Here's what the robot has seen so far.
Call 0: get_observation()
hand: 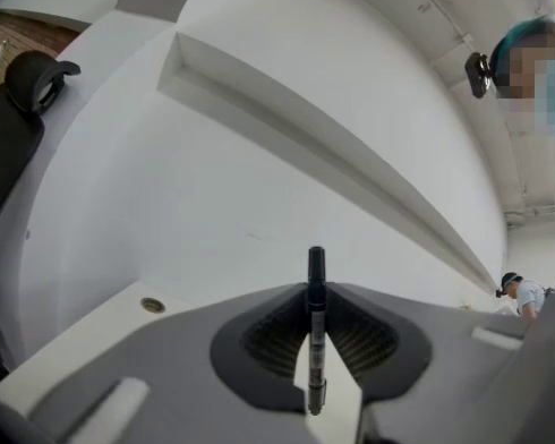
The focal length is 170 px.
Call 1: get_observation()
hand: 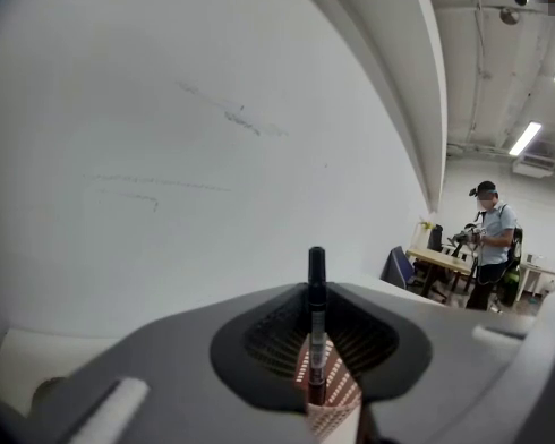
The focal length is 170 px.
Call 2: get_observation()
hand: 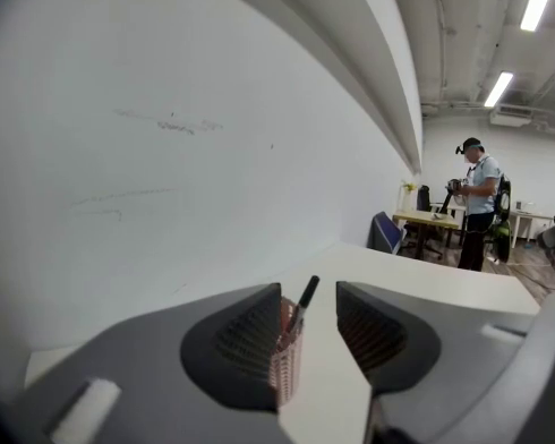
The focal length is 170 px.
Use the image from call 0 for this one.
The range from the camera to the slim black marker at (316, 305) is 10.4 cm.
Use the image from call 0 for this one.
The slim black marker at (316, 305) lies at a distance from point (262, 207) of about 49.3 cm.
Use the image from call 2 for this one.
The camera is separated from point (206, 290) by 29.0 cm.
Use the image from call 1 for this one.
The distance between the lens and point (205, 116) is 16.7 cm.
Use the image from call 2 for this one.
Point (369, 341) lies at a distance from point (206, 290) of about 28.6 cm.
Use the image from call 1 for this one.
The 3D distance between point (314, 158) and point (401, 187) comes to 68.7 cm.
